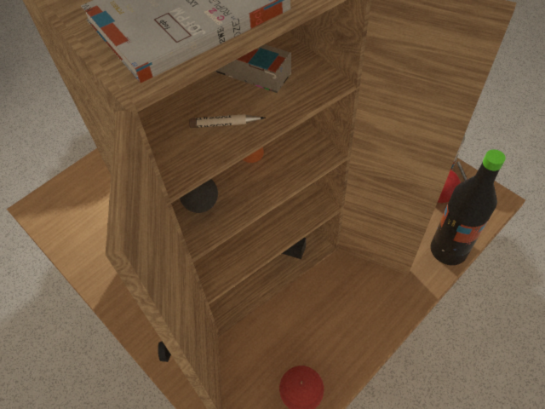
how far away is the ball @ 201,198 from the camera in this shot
71.9 cm

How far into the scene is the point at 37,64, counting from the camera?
240.2 cm

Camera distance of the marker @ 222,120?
64.2 cm

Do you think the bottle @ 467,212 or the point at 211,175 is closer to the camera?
The point at 211,175

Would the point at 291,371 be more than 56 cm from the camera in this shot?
Yes

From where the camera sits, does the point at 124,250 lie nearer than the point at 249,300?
Yes

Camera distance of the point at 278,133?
64.2 cm

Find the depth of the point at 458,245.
97.0 cm

